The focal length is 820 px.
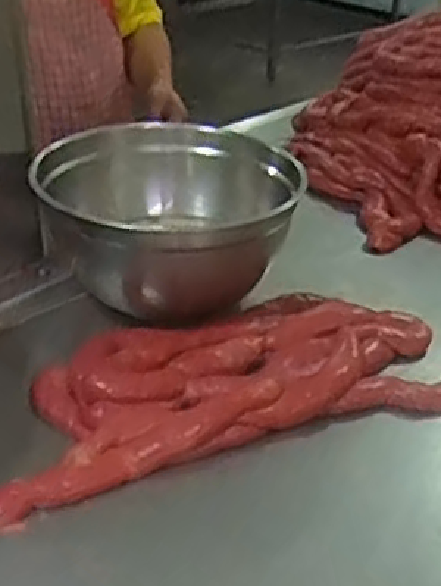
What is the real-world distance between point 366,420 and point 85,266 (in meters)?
0.352

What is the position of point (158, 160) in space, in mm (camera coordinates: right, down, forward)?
(-75, -156, 1045)

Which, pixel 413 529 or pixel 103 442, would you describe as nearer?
pixel 413 529

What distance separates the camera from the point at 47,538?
2.258 ft

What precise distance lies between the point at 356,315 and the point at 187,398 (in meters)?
0.227

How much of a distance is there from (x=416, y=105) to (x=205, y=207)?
43.3 cm

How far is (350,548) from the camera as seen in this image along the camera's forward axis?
659 mm

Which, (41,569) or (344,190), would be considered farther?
(344,190)

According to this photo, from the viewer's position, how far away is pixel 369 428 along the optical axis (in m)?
0.799

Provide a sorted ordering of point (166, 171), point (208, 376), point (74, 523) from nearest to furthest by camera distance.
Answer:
point (74, 523), point (208, 376), point (166, 171)

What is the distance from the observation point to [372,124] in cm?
133.9

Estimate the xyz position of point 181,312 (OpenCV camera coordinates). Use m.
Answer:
(-0.044, 0.023, 0.942)

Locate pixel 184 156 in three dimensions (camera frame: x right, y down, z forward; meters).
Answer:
(-0.043, -0.162, 1.044)

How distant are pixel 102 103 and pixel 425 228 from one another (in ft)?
1.789

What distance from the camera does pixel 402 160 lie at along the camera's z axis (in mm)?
1284

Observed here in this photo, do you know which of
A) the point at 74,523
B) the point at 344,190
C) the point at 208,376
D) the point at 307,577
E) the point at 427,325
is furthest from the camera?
the point at 344,190

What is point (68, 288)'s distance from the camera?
96.4 centimetres

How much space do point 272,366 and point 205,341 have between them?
0.079 m

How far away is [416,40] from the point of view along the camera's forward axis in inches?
55.88

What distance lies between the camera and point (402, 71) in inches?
53.75

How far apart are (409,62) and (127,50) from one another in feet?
1.487

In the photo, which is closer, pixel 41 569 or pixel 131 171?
pixel 41 569

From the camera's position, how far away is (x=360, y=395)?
2.732ft
